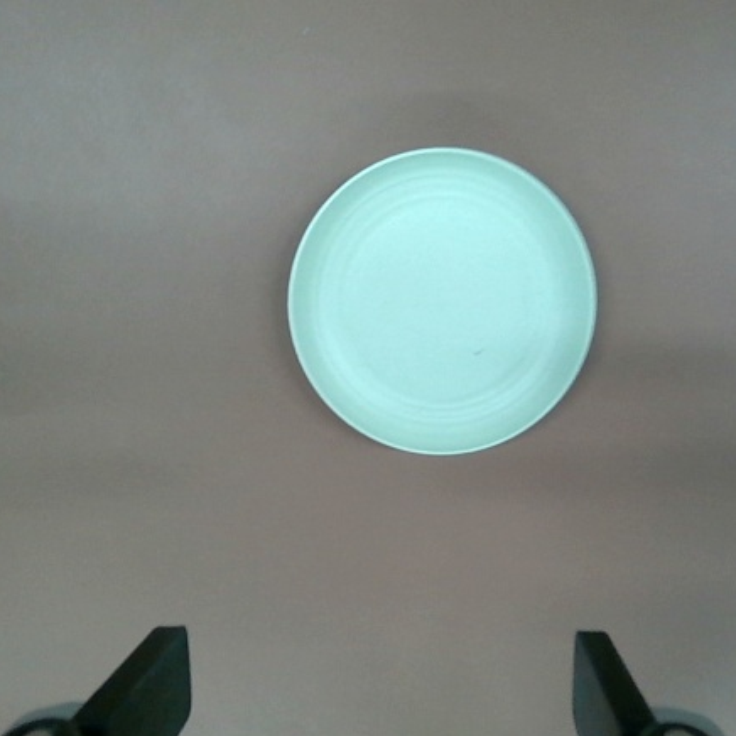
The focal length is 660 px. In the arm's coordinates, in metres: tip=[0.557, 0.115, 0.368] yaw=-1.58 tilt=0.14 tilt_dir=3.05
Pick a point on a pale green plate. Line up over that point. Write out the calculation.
Pale green plate: at (444, 282)
Going straight down, the gripper lands at: (417, 368)
Gap right in the image ≈ 0.022 m
Gap up in the image ≈ 0.065 m
Image right, in the arm's axes = (cos(yaw), sin(yaw)) = (cos(-1.58), sin(-1.58)) = (-0.009, -1.000)
Image up, in the arm's axes = (-sin(yaw), cos(yaw)) = (1.000, -0.009)
Move = gap right × image right + gap up × image up = 0.022 × (-0.009, -1.000) + 0.065 × (1.000, -0.009) = (0.065, -0.023) m
New position = tip + move = (0.557, 0.115) + (0.065, -0.023) = (0.622, 0.092) m
Length of the move = √(0.065² + (-0.023)²) = 0.069 m
Lined up to begin with (within 0.02 m)? 0.069 ≥ 0.02, so no
